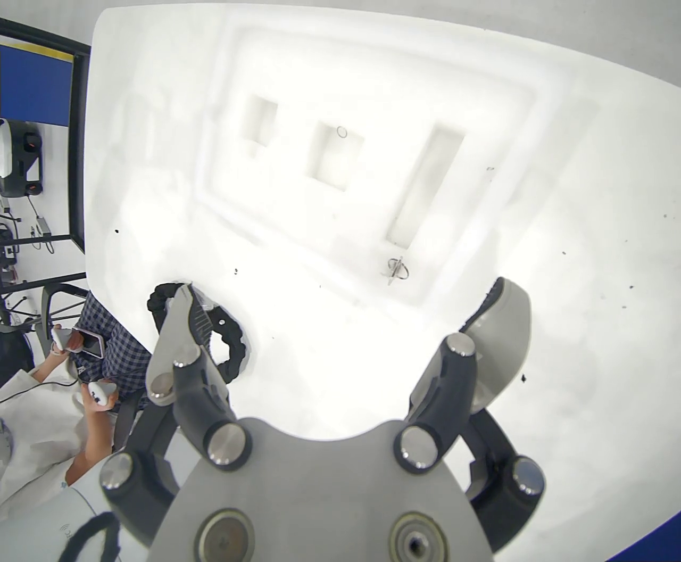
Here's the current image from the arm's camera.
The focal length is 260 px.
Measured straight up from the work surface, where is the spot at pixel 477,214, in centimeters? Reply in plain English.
It's 3.2 cm up.
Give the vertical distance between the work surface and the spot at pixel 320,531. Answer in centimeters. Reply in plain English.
It's 21.6 cm up.
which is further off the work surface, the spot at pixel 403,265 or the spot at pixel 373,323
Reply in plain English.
The spot at pixel 403,265 is higher.
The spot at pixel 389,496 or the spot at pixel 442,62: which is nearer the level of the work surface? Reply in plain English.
The spot at pixel 442,62 is lower.
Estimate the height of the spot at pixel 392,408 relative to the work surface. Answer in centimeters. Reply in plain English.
It's 0.0 cm up.
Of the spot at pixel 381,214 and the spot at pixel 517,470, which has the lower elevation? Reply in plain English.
It's the spot at pixel 381,214.
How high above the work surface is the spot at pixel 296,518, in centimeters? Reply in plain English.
It's 21.6 cm up.
